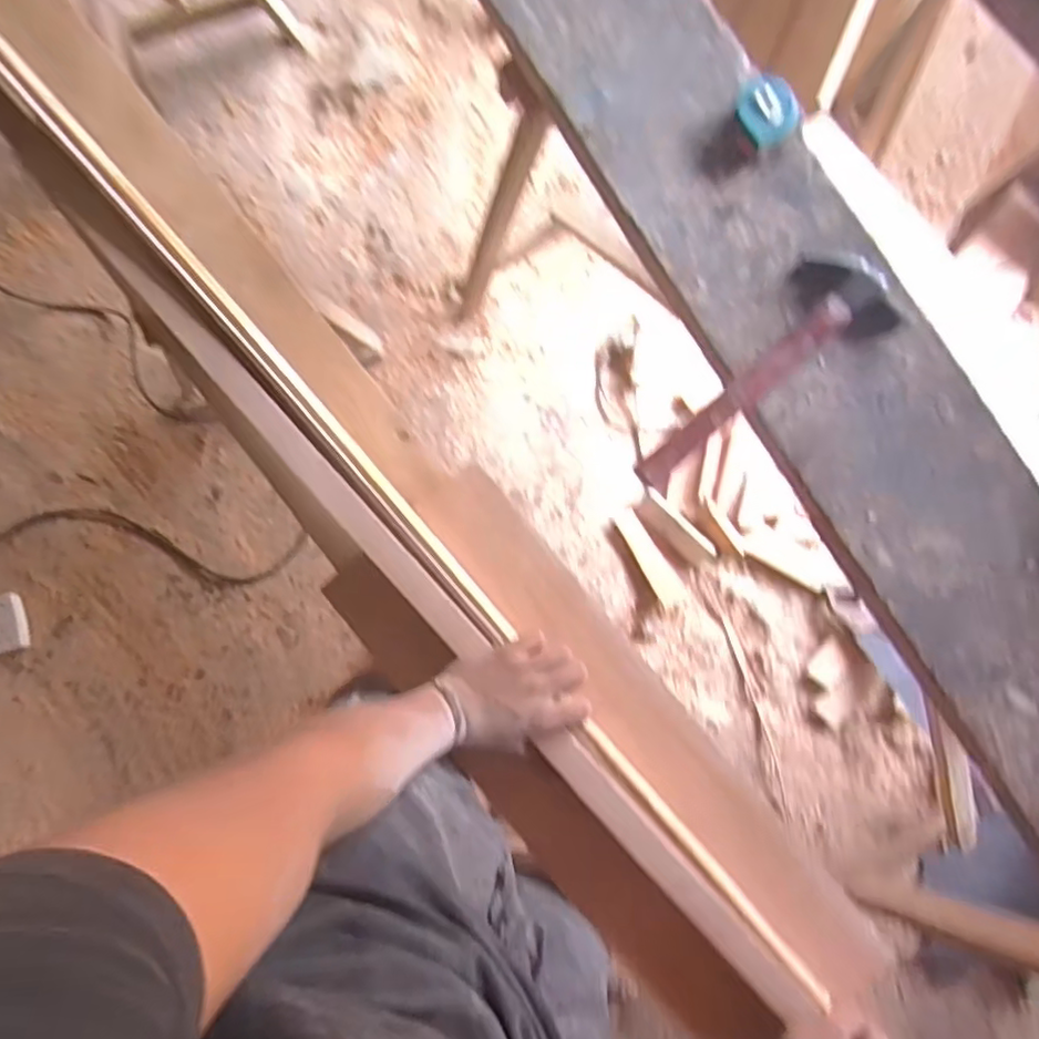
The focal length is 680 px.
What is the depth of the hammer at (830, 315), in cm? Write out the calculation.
Edge pixels: (634, 469), (888, 295)
Physical size across the view ~ 32.3 cm
Size in pixels = sqrt((888 - 634)**2 + (469 - 295)**2) = 308 px
Distance = focal length * physical size / size in pixels = 680 * 32.3 / 308 = 71.3 cm
